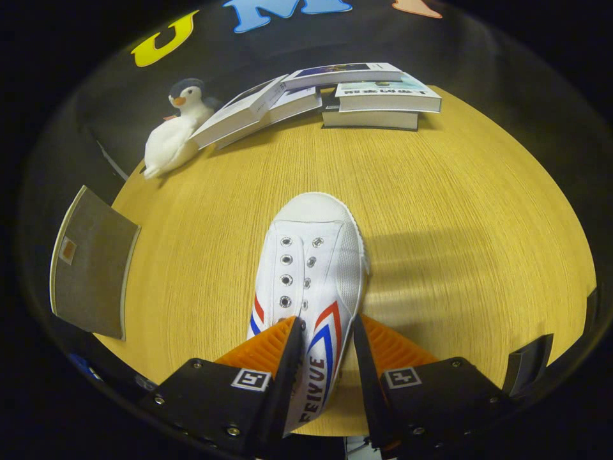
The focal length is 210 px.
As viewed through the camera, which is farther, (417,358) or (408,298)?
(408,298)

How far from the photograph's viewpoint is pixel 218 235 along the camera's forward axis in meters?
0.261

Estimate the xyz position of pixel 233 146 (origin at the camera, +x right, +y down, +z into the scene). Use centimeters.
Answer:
(-15.2, -19.4, 38.0)

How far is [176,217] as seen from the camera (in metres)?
0.314

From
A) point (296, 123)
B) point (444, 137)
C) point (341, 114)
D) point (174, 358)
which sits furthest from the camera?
point (296, 123)

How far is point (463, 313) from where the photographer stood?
0.128 m

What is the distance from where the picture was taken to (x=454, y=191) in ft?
0.632

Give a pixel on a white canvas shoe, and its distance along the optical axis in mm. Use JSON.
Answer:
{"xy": [311, 268], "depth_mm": 145}

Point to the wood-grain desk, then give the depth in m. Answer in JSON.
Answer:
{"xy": [455, 191], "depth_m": 0.192}

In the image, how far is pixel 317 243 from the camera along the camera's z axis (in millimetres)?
153

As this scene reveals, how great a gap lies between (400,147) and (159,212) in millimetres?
443

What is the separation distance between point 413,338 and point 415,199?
0.161m

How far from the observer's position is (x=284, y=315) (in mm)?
135

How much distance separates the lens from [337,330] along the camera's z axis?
0.393ft

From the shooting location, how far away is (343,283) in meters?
0.135

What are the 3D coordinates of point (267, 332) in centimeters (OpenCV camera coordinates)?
(-2.6, 7.2, 11.4)

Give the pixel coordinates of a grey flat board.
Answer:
[91, 262]

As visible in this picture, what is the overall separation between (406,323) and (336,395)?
0.304 ft

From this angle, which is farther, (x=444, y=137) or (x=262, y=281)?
(x=444, y=137)

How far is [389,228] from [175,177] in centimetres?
45.3

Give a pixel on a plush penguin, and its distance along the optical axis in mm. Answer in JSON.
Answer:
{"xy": [177, 124], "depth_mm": 349}
